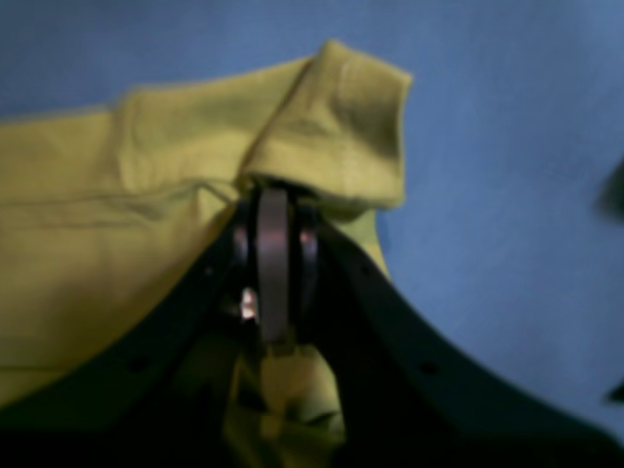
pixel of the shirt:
(30, 228)
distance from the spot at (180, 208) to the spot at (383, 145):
72 mm.
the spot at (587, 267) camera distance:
126 mm.
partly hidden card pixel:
Can't see any partly hidden card.
